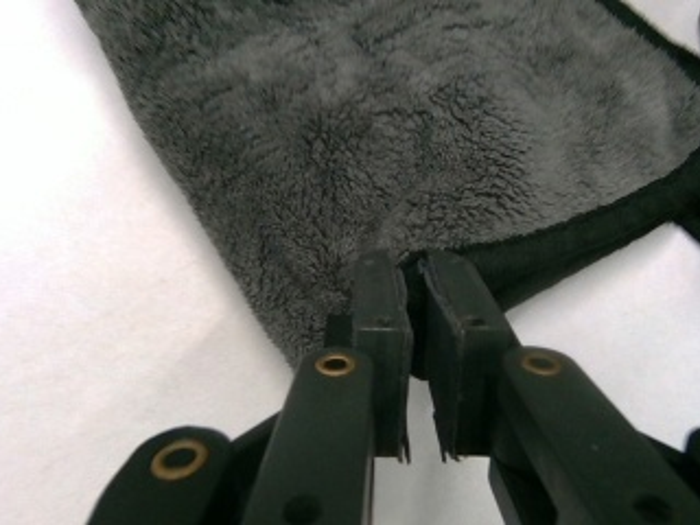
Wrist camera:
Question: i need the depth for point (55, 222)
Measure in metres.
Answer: 0.142 m

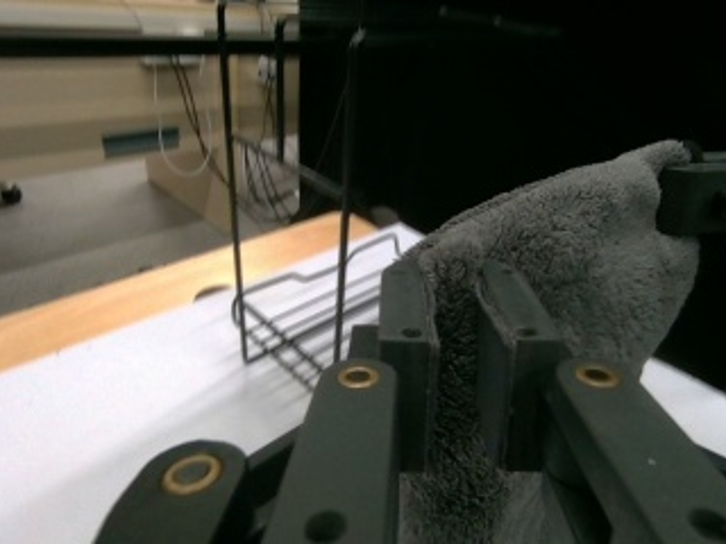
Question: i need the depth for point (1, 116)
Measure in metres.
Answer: 1.210 m

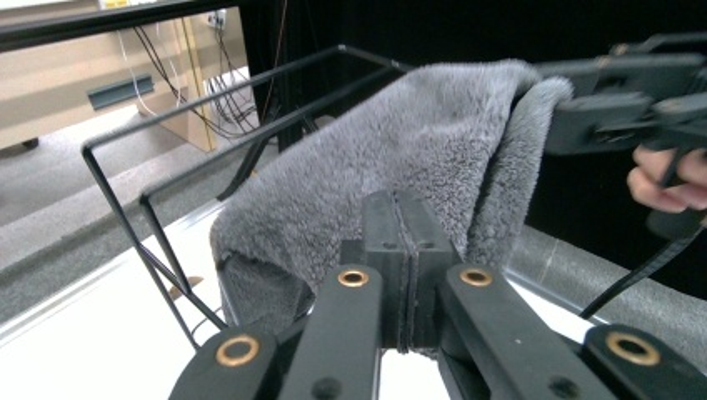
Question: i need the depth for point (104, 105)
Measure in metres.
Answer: 1.237 m

